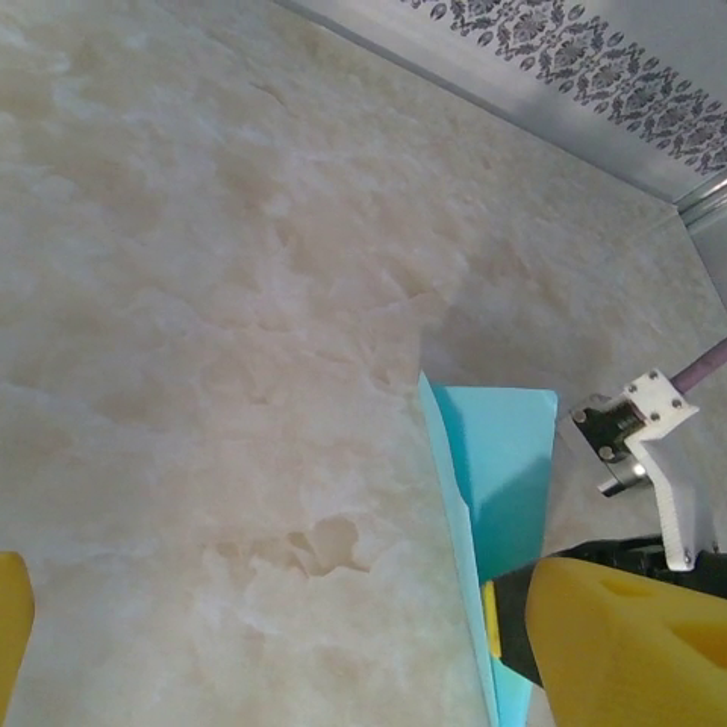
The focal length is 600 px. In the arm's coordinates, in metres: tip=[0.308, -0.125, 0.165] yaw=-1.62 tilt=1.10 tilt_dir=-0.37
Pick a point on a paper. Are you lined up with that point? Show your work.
Paper: at (491, 435)
Where the gripper would land if lowered straight down: (52, 664)
Offset right in the picture ≈ 0.187 m
Offset up in the picture ≈ 0.111 m
Picture right, in the arm's axes = (cos(yaw), sin(yaw)) = (cos(-1.62), sin(-1.62)) = (-0.049, -0.999)
Picture up, in the arm's axes = (-sin(yaw), cos(yaw)) = (0.999, -0.049)
Move = offset right × picture right + offset up × picture up = 0.187 × (-0.049, -0.999) + 0.111 × (0.999, -0.049) = (0.102, -0.192) m
Target = tip + move = (0.308, -0.125) + (0.102, -0.192) = (0.410, -0.317) m
Distance to move = √(0.102² + (-0.192)²) = 0.217 m
Lined up (within 0.02 m)? 0.217 ≥ 0.02, so no
